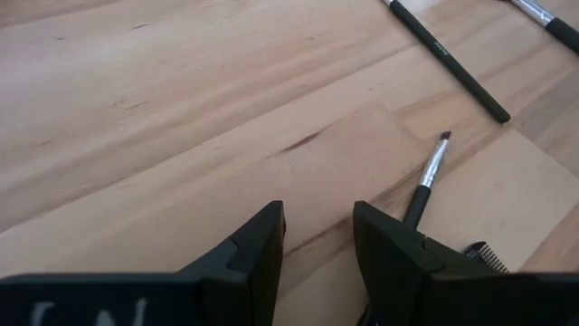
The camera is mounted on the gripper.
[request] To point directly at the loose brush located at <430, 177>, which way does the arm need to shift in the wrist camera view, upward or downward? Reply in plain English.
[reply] Move the hand up.
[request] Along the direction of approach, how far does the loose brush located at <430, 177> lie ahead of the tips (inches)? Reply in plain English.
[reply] 0.5 inches more.
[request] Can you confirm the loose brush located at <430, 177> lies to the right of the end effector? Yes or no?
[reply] Yes.
